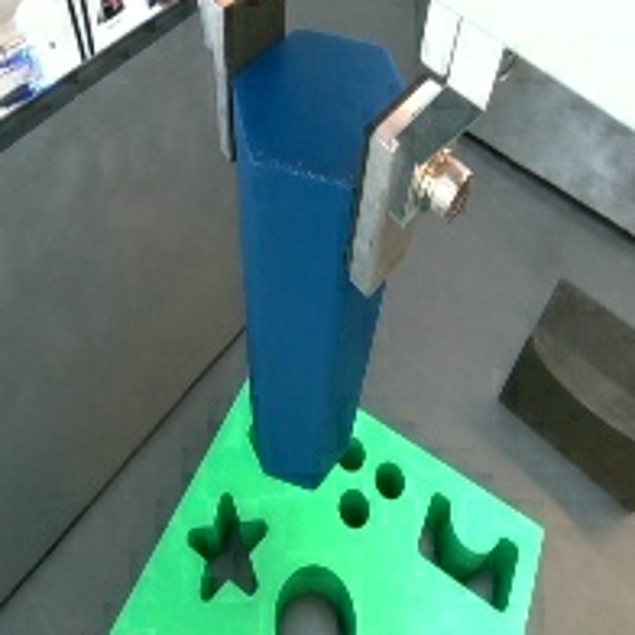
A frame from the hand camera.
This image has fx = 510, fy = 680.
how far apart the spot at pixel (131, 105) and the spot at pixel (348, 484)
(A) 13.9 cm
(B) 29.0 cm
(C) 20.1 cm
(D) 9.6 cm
(B)
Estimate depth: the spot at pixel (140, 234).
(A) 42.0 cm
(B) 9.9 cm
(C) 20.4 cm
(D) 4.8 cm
(A)
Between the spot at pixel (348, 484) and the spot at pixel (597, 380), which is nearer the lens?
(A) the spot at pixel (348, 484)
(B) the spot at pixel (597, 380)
(A)
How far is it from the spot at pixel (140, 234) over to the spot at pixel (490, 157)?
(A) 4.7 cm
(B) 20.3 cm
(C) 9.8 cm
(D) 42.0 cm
(D)
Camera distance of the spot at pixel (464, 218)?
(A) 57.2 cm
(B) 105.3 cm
(A)
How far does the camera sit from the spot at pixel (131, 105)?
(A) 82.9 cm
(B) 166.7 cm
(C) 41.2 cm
(C)
